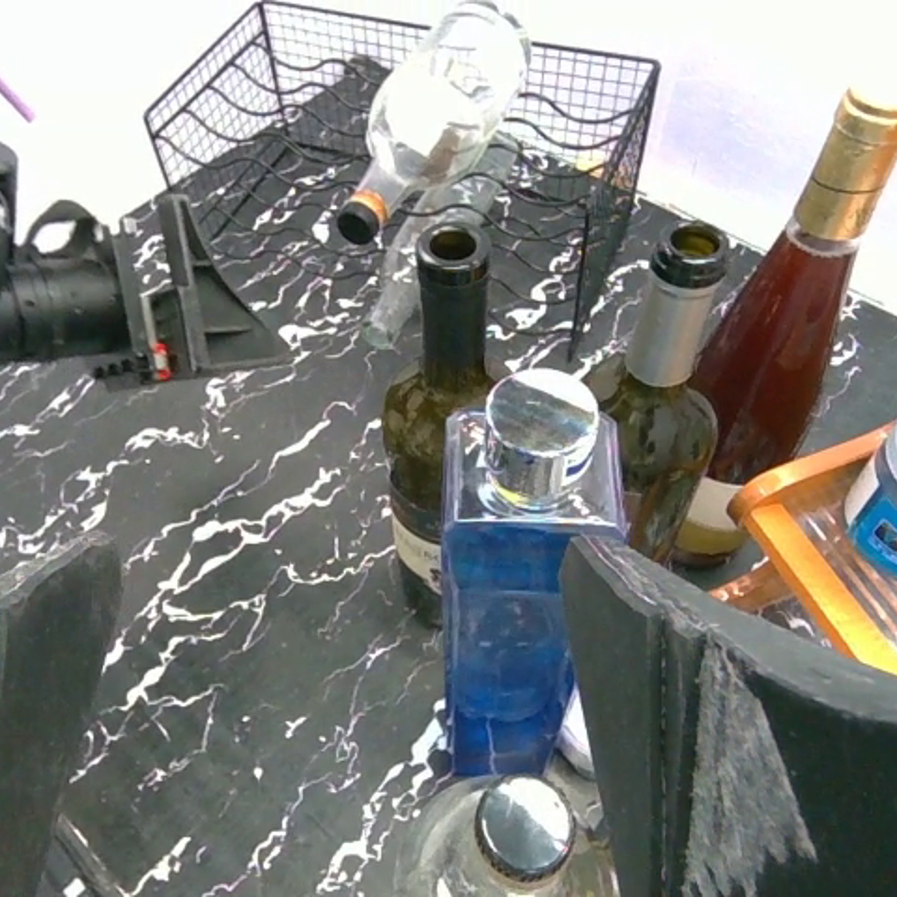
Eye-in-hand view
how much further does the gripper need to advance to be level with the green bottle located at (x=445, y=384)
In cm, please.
17.9 centimetres
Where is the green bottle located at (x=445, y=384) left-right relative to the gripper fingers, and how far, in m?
right by 0.038 metres
